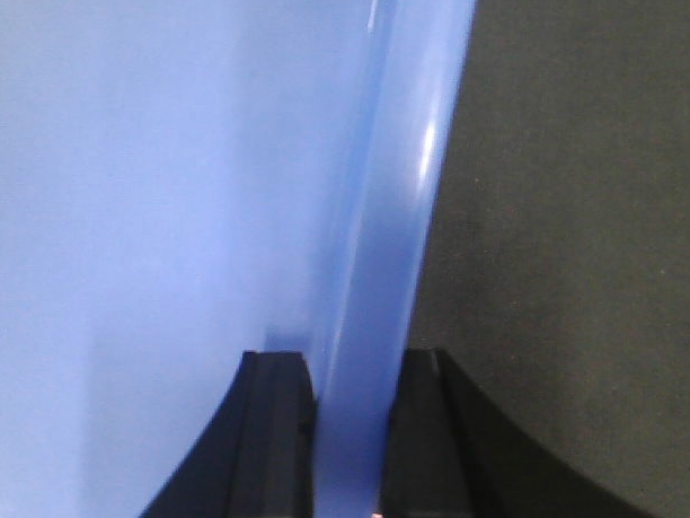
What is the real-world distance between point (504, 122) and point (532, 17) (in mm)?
81

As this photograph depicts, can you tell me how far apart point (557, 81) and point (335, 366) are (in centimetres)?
33.9

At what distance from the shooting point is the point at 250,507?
0.229 ft

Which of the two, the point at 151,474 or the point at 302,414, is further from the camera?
the point at 151,474

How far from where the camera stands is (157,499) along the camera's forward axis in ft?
0.232

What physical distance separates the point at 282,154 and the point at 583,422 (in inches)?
10.66

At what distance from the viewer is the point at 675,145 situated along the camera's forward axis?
1.153ft

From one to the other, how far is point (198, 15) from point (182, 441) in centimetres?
11.1

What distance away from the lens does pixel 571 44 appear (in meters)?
0.378

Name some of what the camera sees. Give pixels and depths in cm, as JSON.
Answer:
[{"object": "tray floor", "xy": [149, 210], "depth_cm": 14.5}]

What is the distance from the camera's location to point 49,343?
5.76 inches

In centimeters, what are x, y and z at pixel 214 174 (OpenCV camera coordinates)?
(-3.4, -2.2, 14.4)

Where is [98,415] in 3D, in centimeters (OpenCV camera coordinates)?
(-6.4, 4.1, 14.8)

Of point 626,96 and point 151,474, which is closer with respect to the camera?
point 151,474

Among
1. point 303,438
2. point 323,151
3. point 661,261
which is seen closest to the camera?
point 303,438

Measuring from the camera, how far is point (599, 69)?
14.62 inches

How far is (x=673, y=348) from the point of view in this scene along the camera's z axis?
330mm

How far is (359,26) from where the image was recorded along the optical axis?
138mm
